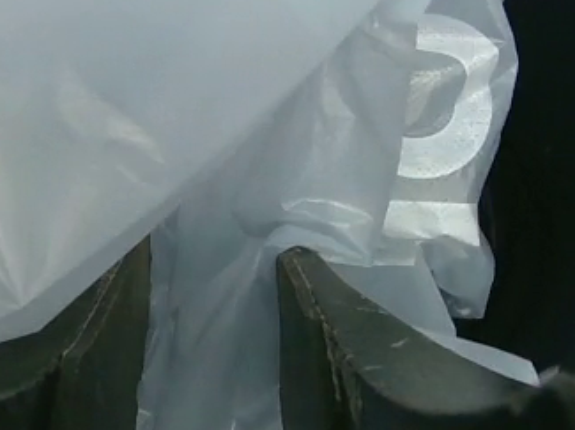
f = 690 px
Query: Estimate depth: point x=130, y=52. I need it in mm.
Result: 139 millimetres.
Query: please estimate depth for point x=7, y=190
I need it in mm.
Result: That's 133 millimetres.
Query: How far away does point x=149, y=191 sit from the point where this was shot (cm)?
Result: The camera is 13.3 centimetres from point x=149, y=191.
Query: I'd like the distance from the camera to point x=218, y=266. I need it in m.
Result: It's about 0.142 metres away.
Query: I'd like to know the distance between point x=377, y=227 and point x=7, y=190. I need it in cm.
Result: It's about 7.7 centimetres.
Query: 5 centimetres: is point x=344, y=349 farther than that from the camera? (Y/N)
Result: Y
